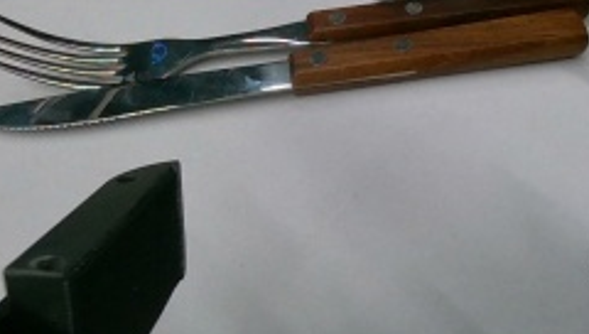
Looking at this photo, what's the depth of the surface at (x=501, y=168) (inches)? Digits only. -> 5.8
How far is the surface at (x=538, y=192) from the surface at (x=128, y=332) (inches)? Digits only. -> 4.4
From where the camera stands, is the surface at (x=538, y=192) or the surface at (x=82, y=293) closer? -> surface at (x=82, y=293)
